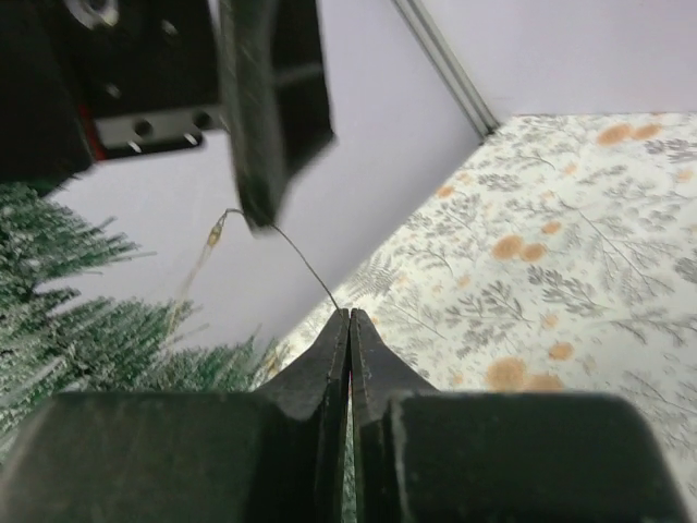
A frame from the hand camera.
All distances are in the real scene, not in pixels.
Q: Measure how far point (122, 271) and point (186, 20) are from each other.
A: 66.2 cm
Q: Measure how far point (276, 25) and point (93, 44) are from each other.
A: 6.0 cm
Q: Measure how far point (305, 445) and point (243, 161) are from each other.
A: 5.1 cm
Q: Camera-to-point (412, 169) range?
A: 81.2 cm
